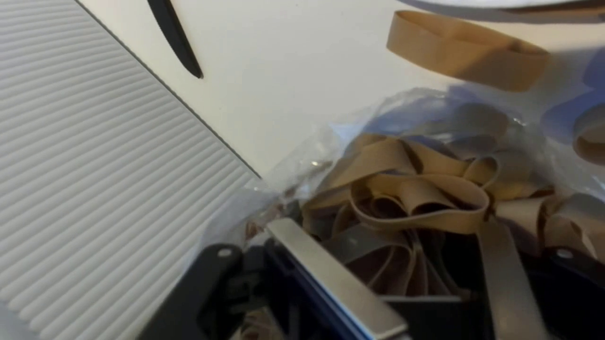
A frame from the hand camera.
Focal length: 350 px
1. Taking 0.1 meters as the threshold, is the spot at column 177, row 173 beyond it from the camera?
Yes.
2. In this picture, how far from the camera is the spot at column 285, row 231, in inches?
4.5
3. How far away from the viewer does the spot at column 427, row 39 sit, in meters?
0.130
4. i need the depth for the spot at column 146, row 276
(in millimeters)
190
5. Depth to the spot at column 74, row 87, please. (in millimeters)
228
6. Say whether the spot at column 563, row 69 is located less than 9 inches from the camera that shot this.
Yes.
